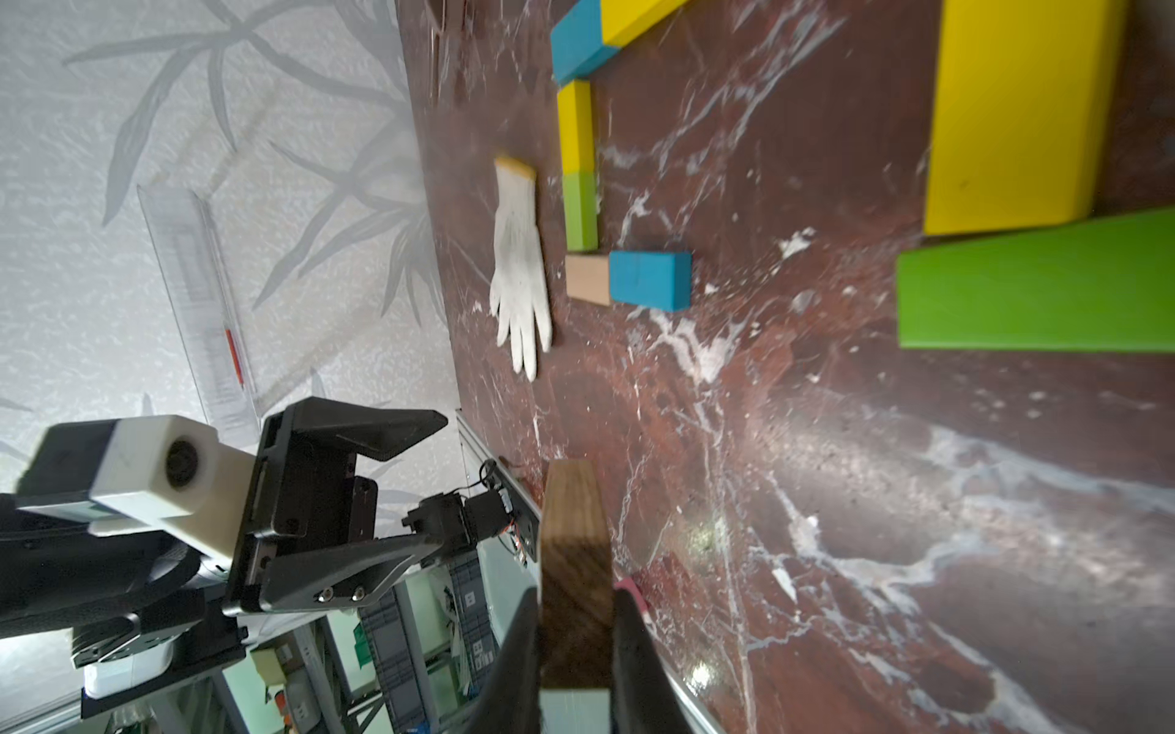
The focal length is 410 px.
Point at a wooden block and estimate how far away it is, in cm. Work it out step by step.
Location: (573, 533)
Endpoints: (541, 574), (611, 574)
Span in pixels = 611 - 541 = 70 px
Real span ≈ 1.4 cm
Depth = focal length * real span / span in pixels = 410 * 1.4 / 70 = 8.2 cm
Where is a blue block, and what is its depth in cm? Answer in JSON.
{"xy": [646, 276], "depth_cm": 24.2}
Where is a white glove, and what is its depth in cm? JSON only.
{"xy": [520, 307], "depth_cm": 44.1}
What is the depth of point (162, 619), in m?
0.263
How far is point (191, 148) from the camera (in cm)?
61.6
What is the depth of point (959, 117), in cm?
11.5
